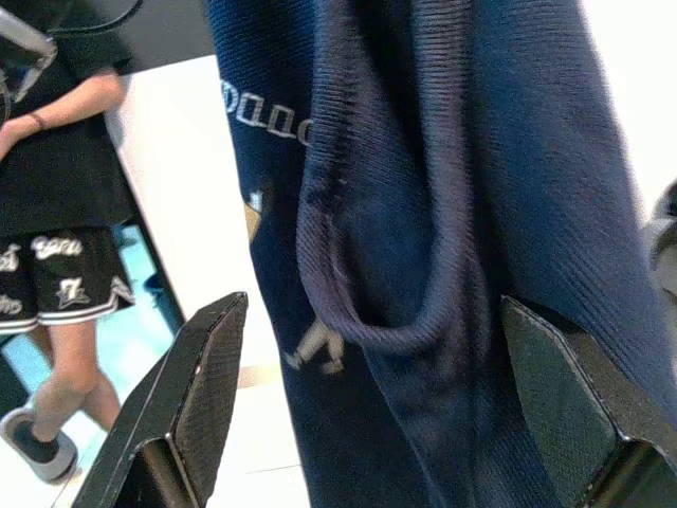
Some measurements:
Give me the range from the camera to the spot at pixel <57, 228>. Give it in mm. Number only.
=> 902
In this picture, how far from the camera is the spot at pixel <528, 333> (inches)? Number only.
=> 4
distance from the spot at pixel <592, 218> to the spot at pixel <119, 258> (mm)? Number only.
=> 1019
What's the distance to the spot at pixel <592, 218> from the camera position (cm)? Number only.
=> 9
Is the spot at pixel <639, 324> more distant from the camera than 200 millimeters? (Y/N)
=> N
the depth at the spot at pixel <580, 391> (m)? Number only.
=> 0.07
